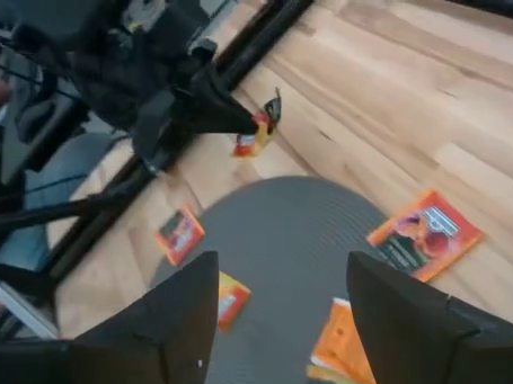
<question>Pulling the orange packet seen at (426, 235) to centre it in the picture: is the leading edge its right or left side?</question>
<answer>Left</answer>
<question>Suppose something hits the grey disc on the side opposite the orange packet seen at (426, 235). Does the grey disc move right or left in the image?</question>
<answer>Right</answer>
